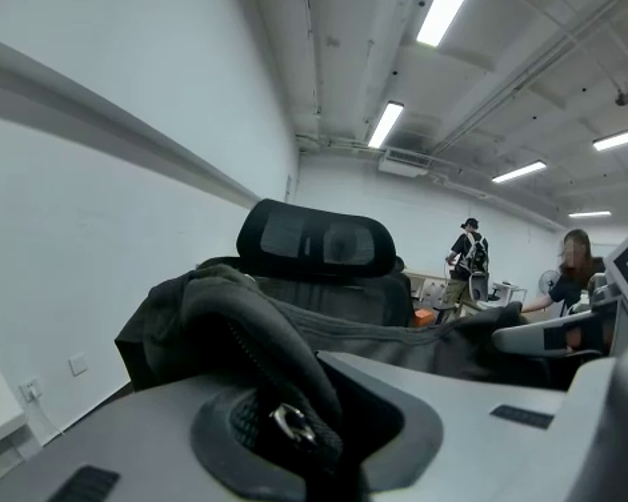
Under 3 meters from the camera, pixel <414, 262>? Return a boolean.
False

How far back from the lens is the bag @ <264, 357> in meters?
Roughly 0.07 meters.

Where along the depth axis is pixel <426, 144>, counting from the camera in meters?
Estimated at 3.37 meters.

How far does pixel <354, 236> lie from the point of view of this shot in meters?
About 0.47 meters from the camera.

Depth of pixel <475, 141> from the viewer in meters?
That's 2.99 meters.

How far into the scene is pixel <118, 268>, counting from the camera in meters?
Roughly 0.74 meters from the viewpoint.

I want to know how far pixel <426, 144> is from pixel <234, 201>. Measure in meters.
About 3.65 meters.

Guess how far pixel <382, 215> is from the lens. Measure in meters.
Roughly 4.13 meters.

